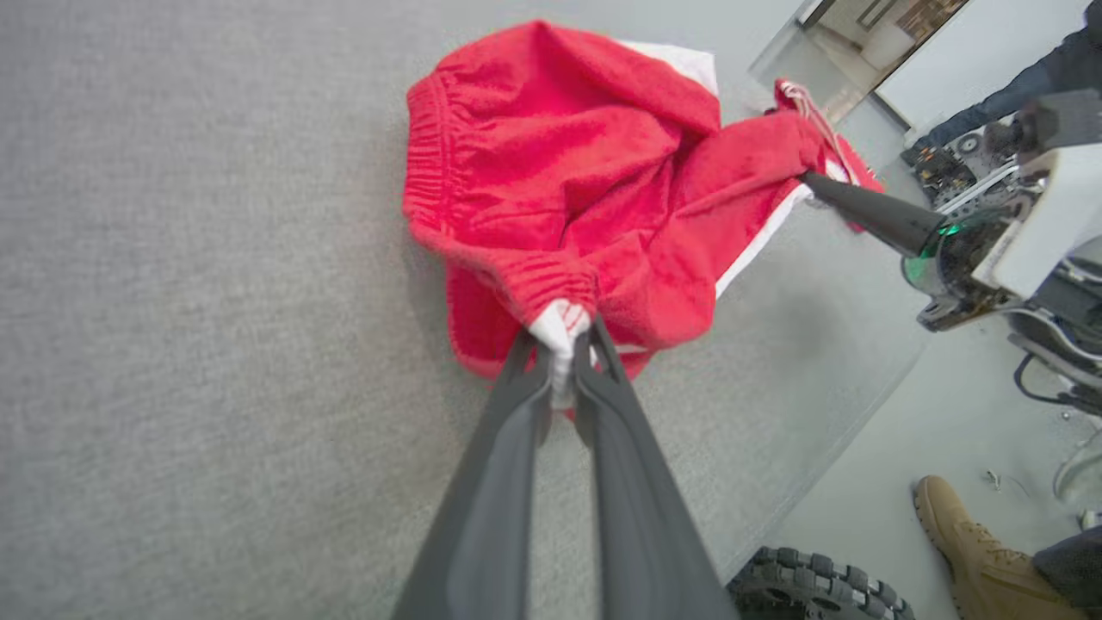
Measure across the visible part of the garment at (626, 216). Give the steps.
True span ≈ 16.8 cm
Opposite edges: (484, 38), (711, 323)
Apparent span = √((711 - 484)² + (323 - 38)²) = 364 px
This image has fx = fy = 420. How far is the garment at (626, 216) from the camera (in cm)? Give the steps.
Distance from the camera = focal length · true span / apparent span = 420 · 16.8 / 364 = 19.4 cm
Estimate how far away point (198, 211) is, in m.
0.15
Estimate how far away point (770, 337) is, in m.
0.28
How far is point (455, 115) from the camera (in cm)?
18.3
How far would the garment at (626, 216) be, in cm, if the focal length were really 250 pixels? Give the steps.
Distance from the camera = focal length · true span / apparent span = 250 · 16.8 / 364 = 11.5 cm
